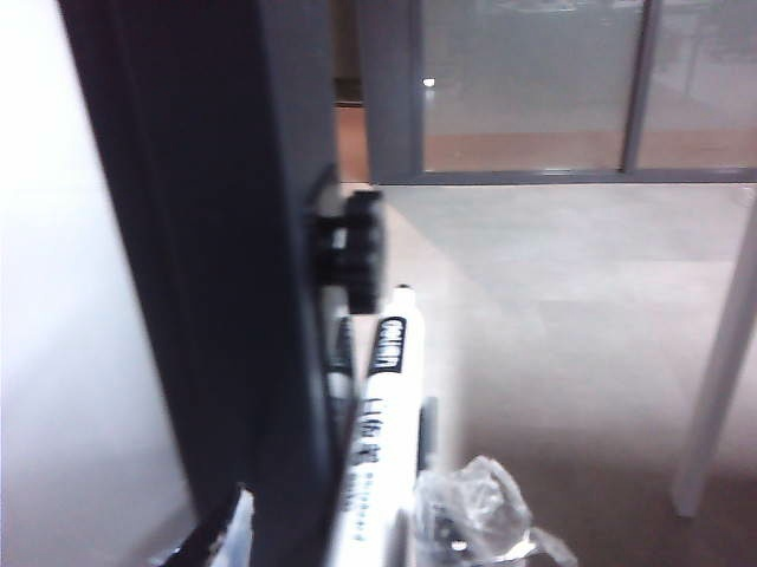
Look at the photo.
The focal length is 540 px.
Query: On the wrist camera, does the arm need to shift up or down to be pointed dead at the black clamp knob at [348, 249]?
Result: It has to go up to point at the black clamp knob at [348, 249].
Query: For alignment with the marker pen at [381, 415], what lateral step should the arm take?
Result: It's 0.8 centimeters right.
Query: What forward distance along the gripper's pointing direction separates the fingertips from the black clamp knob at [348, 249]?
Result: The black clamp knob at [348, 249]: 1.4 centimeters.
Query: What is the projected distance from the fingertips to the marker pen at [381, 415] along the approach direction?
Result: Roughly 2.2 centimeters ahead of the tips.
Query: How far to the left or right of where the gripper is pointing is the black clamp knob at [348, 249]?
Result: Approximately 0.3 centimeters right.
